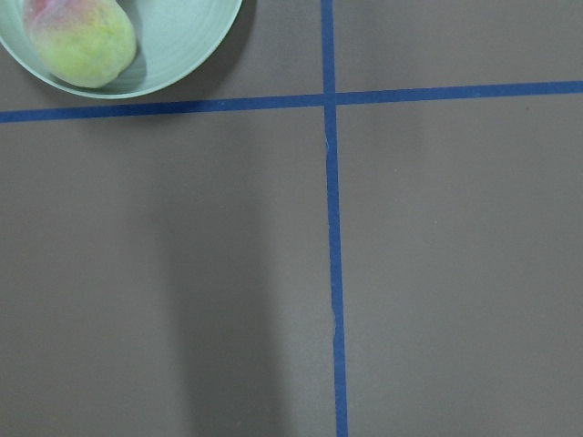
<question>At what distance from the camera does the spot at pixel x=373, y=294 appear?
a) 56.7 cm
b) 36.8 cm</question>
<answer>b)</answer>
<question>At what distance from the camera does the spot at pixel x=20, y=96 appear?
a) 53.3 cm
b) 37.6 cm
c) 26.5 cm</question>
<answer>b)</answer>
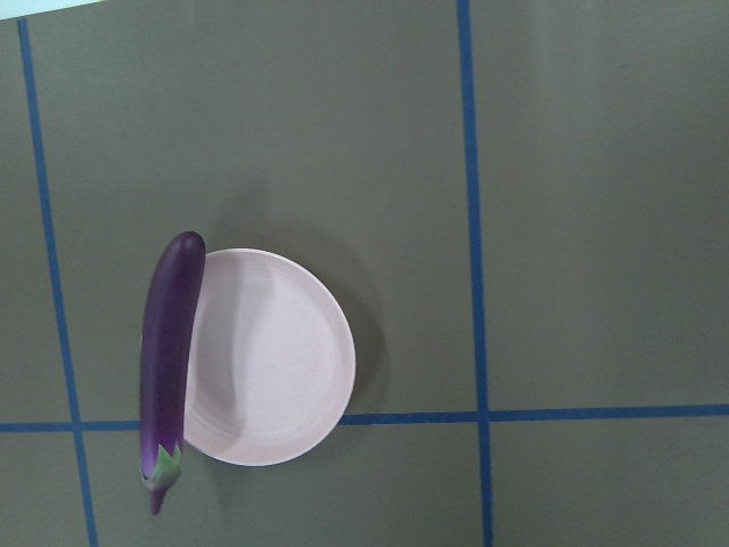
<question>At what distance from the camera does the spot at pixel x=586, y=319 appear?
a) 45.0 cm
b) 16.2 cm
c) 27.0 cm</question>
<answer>a)</answer>
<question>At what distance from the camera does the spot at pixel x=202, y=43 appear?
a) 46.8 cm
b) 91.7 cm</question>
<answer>a)</answer>
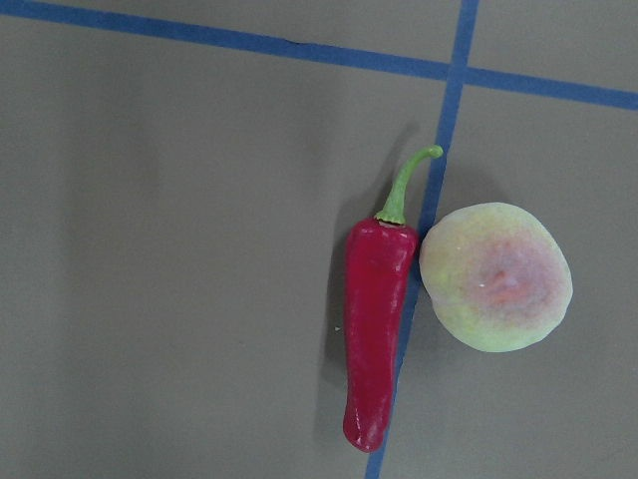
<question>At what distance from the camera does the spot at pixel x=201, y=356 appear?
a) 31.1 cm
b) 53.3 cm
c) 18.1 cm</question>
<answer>a)</answer>
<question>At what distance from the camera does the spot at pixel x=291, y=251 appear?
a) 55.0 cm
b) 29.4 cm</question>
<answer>b)</answer>
